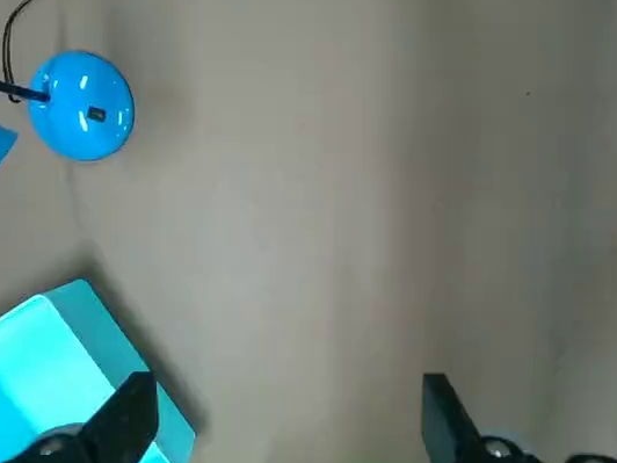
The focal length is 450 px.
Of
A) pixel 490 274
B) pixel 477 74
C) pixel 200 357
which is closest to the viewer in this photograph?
pixel 477 74

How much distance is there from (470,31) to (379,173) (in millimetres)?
215

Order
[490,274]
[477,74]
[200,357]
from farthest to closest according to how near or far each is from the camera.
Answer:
[200,357], [490,274], [477,74]

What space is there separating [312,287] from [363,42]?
0.34 m

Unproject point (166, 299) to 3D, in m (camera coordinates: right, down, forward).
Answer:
(-0.209, 0.101, 0.666)

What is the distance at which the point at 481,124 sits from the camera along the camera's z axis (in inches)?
23.54

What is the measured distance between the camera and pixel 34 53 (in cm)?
60.6

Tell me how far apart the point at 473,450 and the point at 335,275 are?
0.55 m

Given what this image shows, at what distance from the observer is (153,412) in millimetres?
143

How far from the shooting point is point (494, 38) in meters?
0.58

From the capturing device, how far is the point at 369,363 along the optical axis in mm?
671

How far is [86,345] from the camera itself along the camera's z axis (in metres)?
0.58

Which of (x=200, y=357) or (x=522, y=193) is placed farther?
(x=200, y=357)

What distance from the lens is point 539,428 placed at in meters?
0.68

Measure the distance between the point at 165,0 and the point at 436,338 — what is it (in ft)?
1.96

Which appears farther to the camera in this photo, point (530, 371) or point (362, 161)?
point (530, 371)

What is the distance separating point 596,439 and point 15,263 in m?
0.92

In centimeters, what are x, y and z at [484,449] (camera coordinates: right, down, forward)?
(3.8, 4.7, 9.6)

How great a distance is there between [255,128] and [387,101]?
0.593 ft

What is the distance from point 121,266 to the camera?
65.9cm

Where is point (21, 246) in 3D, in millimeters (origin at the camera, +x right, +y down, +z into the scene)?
(-419, 22, 660)

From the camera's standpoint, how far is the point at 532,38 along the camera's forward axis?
0.57 m
